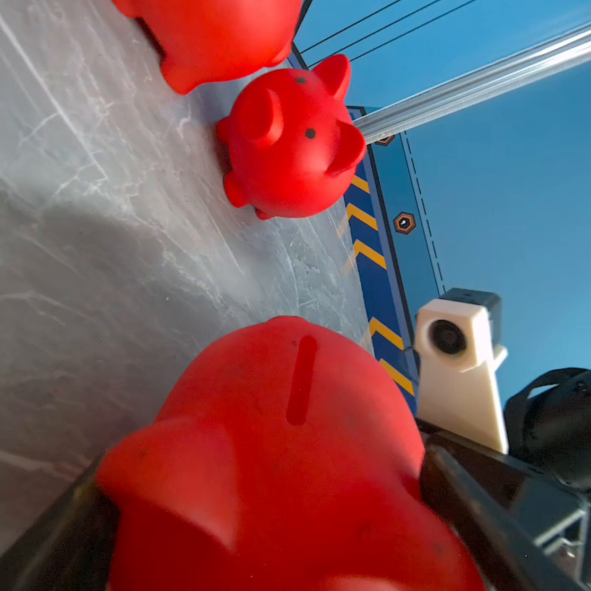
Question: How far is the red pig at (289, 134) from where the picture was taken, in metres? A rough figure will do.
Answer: 0.24 metres

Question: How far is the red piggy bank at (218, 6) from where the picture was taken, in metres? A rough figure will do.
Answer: 0.19 metres

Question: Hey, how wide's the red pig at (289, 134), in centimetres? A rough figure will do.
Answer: 9 centimetres

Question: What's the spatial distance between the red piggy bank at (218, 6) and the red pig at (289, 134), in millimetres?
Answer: 78 millimetres

